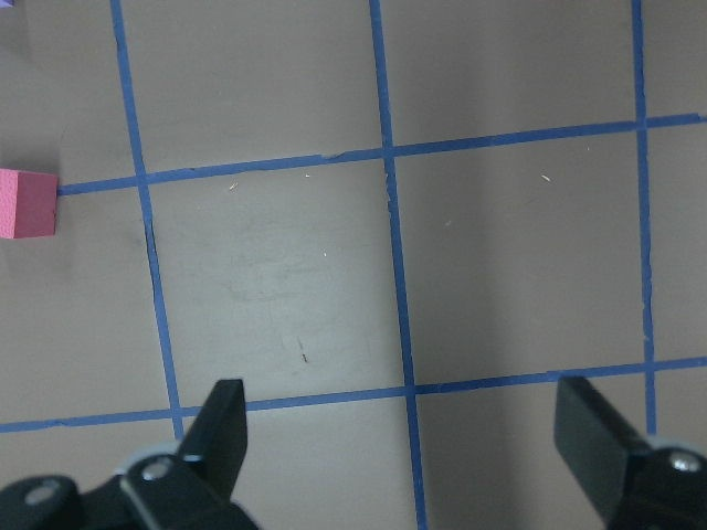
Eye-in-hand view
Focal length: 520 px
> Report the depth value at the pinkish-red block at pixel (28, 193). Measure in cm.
Approx. 46.2 cm
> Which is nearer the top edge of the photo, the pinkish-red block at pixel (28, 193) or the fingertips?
The pinkish-red block at pixel (28, 193)
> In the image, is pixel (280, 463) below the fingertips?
Yes
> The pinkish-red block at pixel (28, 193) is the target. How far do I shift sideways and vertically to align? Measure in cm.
31.9 cm to the left, 3.7 cm up
